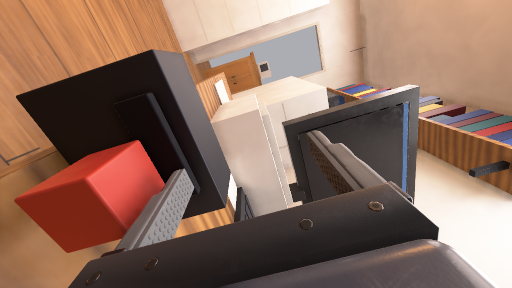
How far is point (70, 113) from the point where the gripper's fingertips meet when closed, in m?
0.152

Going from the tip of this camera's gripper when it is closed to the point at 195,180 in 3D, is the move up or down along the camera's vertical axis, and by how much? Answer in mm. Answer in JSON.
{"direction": "down", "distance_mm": 21}

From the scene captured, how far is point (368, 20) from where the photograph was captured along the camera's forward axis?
3114 millimetres

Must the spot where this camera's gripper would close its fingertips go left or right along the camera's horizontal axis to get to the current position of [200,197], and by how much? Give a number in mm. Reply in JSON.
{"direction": "left", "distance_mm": 50}

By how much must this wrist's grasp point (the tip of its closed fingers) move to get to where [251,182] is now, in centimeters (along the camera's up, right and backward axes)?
(-13.8, -1.1, -60.4)

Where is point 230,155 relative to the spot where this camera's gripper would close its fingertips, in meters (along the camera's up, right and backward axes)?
(-0.028, -0.087, -0.553)

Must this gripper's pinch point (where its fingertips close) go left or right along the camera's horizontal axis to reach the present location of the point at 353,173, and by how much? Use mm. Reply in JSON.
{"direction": "right", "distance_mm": 52}

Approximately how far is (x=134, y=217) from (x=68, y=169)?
0.055 metres

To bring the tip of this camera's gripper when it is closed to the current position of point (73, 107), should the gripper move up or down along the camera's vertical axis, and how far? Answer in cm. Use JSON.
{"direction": "up", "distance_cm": 4.4}

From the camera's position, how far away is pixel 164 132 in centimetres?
15.9

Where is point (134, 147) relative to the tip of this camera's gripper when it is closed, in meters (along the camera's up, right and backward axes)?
(0.012, -0.083, 0.014)

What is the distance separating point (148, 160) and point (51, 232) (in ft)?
0.215

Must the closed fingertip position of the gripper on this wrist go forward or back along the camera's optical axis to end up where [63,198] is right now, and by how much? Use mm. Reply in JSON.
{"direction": "back", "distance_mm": 51}

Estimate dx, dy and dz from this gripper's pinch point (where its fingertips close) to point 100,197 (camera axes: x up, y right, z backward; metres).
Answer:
(-0.015, -0.078, 0.050)

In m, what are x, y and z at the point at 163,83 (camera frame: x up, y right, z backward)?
(0.048, -0.074, -0.153)

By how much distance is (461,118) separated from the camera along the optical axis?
1.422 m

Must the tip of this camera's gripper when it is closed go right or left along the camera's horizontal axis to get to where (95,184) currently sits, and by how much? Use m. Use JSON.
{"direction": "left", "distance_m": 0.080}

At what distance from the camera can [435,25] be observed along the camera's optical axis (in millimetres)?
2091

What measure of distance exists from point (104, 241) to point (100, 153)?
63mm

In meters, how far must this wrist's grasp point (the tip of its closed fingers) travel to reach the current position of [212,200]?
0.074
